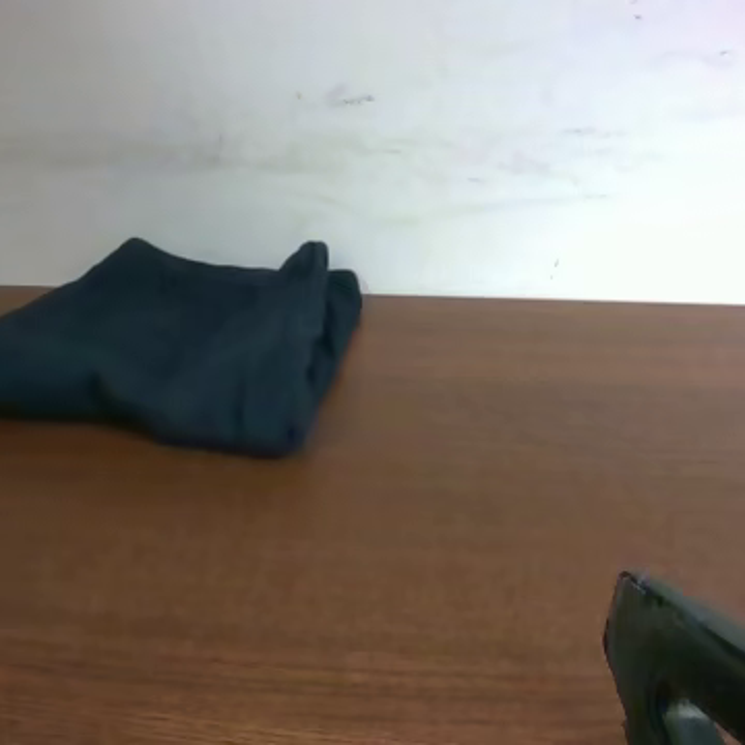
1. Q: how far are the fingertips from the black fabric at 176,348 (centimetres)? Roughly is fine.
Around 39cm to the black fabric at 176,348.
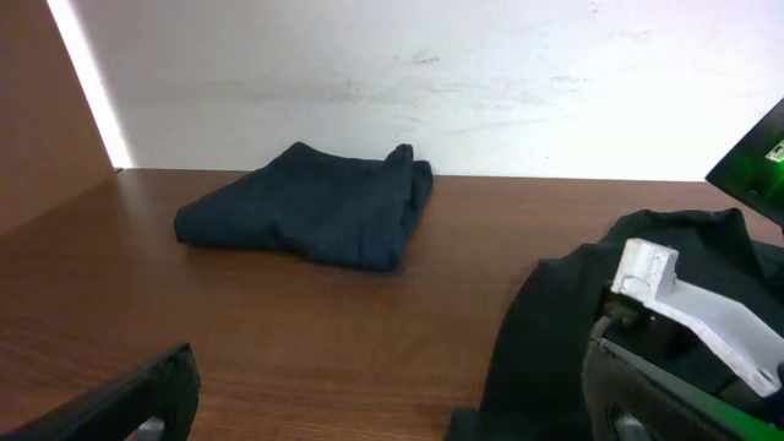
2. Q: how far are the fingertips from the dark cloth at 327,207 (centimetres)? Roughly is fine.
Around 39cm to the dark cloth at 327,207.
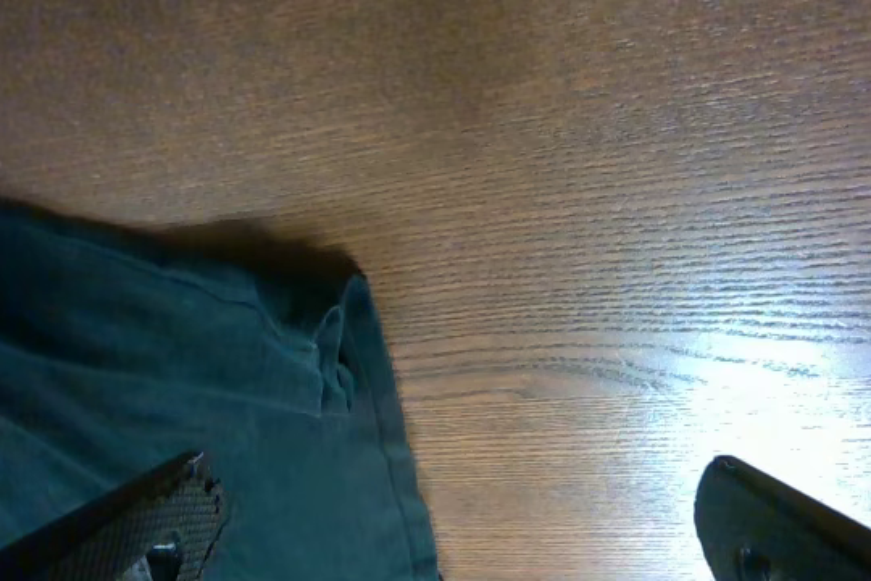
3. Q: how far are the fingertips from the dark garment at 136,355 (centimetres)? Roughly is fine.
Around 17cm to the dark garment at 136,355.
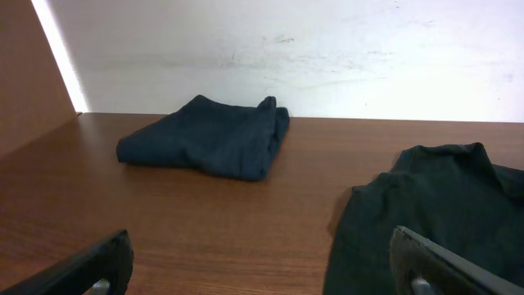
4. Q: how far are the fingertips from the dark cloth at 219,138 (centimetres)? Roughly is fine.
Around 39cm to the dark cloth at 219,138.
